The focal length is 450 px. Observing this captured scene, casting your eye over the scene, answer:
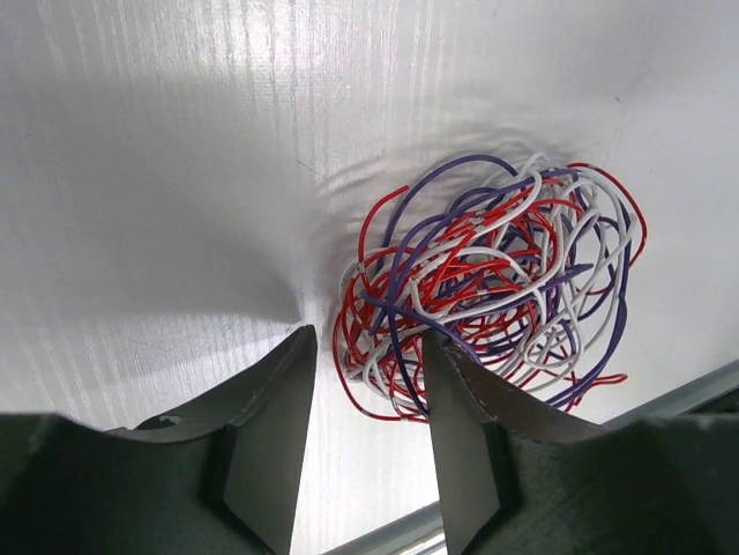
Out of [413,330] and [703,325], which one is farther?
[703,325]

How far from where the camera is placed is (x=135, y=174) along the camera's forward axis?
0.111m

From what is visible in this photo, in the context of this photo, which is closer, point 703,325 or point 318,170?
point 318,170

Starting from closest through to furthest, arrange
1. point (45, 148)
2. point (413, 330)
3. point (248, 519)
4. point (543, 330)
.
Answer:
1. point (248, 519)
2. point (45, 148)
3. point (413, 330)
4. point (543, 330)

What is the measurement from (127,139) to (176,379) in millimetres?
76

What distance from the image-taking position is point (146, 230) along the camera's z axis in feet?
0.391

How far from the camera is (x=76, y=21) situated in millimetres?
93

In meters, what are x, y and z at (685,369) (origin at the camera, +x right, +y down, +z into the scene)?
(0.243, 0.058, 0.323)

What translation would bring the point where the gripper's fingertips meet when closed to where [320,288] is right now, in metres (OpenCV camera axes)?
(-0.010, -0.017, 0.002)

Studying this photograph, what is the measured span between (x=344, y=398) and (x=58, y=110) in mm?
133

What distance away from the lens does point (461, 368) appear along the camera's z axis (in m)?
0.104

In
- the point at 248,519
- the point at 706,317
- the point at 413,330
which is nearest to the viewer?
the point at 248,519

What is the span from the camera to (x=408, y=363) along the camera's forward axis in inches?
6.56

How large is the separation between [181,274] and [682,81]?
0.199 meters

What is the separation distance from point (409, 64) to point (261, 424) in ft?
0.334

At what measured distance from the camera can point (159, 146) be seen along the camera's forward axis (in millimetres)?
110

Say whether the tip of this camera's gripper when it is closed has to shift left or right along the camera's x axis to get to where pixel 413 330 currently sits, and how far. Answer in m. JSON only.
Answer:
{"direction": "right", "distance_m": 0.020}

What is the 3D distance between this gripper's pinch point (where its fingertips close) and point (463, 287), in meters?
0.042

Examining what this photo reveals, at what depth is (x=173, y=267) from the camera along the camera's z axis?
127 mm

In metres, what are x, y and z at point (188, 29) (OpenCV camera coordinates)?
(-0.037, -0.058, 0.101)

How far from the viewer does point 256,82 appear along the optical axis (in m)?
0.112

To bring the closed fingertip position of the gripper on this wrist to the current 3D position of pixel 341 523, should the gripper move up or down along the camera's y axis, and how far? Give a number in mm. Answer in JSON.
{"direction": "down", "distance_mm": 103}

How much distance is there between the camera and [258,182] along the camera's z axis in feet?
0.409

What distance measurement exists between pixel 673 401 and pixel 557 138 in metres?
0.297

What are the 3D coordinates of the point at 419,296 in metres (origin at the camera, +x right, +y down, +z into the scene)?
(0.020, 0.002, 0.144)

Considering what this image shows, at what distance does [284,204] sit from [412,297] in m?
0.048

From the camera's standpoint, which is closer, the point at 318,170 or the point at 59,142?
the point at 59,142
